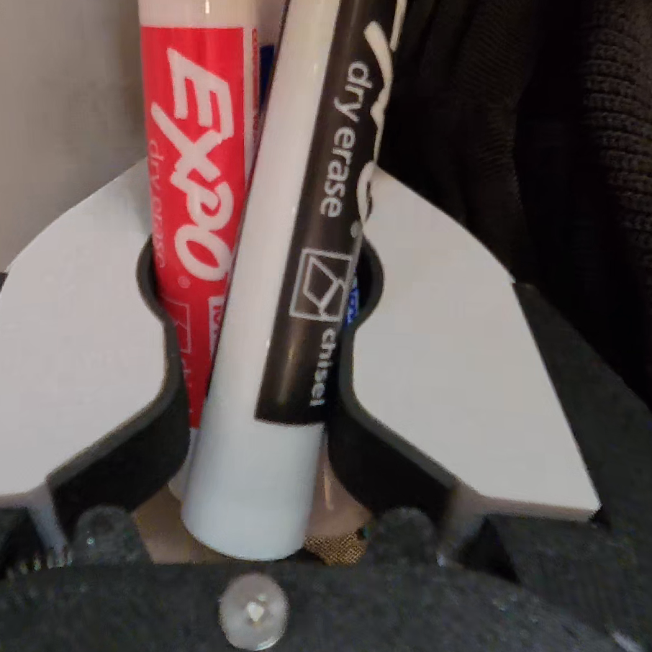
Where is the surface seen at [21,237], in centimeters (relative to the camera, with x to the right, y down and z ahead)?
(-6.9, -2.0, 12.2)

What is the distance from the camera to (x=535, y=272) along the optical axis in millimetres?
268

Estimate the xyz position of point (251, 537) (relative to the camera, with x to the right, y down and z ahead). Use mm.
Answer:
(-10, 26, 79)

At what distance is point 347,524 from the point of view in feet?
0.51

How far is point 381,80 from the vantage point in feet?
0.24

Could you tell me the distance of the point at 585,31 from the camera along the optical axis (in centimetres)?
21.2

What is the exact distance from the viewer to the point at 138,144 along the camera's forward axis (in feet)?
0.42

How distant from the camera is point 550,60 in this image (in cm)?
24.1

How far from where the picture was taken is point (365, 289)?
0.10m

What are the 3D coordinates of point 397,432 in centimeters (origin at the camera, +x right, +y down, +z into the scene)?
(0.8, 1.2, 7.4)

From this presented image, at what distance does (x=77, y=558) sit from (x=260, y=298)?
3.4cm

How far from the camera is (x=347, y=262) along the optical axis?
0.254ft

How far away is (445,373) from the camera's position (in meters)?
0.08
